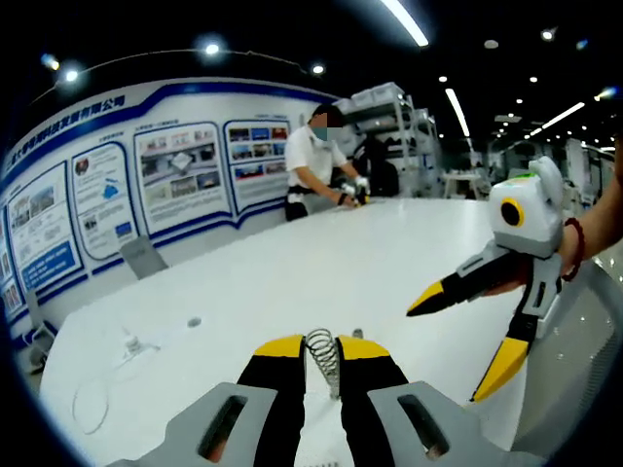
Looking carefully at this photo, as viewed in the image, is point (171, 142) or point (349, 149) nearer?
point (171, 142)

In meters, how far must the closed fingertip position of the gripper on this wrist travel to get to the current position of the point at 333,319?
0.270

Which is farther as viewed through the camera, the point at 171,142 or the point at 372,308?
the point at 171,142

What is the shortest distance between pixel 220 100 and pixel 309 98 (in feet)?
4.807

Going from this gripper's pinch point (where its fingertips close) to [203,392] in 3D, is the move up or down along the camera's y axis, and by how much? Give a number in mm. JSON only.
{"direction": "down", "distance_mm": 175}

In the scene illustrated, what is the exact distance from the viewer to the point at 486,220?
0.736 meters

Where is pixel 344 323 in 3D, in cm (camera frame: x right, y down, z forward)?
(4.8, 15.4, 35.1)

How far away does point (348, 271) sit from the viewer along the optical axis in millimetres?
544

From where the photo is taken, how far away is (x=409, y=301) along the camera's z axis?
0.372 metres

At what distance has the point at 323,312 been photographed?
0.392m

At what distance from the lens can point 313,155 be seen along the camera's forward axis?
143.3cm

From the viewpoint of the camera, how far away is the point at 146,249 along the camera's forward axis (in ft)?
3.705

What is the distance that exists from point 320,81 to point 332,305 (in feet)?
12.150

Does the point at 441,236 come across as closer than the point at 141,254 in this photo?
Yes

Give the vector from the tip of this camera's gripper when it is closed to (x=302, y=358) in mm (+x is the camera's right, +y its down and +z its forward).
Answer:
(-10, -6, -35)

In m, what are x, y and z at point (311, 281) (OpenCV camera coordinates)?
(-0.014, 0.111, 0.526)

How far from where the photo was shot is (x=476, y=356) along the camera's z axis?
0.196 metres

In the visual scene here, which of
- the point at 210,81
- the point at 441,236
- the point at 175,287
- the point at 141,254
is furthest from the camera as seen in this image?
the point at 210,81

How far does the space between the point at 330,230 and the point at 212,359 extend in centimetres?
77.4

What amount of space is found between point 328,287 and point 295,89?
10.185 feet

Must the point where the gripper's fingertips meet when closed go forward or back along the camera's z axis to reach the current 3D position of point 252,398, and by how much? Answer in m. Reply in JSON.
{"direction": "back", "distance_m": 0.065}

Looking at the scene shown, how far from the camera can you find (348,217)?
118.2 cm

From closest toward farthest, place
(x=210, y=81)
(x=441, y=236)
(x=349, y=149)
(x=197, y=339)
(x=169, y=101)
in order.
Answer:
(x=197, y=339) → (x=441, y=236) → (x=169, y=101) → (x=210, y=81) → (x=349, y=149)

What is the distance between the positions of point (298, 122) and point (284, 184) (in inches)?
38.42

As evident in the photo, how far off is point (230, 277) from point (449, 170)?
6.656 metres

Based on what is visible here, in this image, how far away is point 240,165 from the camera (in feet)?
6.991

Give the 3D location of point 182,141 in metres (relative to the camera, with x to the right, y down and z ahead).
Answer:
(-1.362, -0.982, 1.595)
